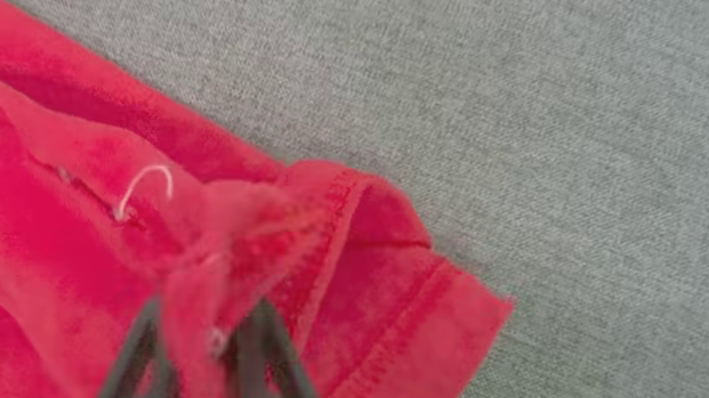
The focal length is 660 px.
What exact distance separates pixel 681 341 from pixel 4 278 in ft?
0.528

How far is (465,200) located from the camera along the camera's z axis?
0.578ft

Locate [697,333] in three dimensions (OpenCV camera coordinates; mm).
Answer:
(80, 32, 178)

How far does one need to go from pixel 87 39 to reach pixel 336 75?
68 millimetres

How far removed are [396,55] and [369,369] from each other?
83 millimetres

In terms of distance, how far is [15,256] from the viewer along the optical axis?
0.142 m

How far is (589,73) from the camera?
0.613 feet

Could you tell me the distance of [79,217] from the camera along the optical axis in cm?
14.5

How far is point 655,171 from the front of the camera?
0.185m

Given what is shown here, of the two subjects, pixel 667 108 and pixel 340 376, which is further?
pixel 667 108

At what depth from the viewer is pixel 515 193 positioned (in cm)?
17.8

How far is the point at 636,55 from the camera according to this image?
190 mm

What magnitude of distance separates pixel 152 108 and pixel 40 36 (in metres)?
0.036

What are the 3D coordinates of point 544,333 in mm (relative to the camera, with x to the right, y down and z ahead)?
(44, 32, 174)

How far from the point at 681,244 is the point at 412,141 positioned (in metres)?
0.069

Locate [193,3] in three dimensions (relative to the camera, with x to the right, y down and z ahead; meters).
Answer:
(-0.043, -0.053, 0.175)

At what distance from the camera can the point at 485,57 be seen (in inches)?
7.23

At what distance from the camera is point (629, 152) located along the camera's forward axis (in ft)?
0.605

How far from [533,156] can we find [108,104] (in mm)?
108

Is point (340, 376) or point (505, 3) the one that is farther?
point (505, 3)
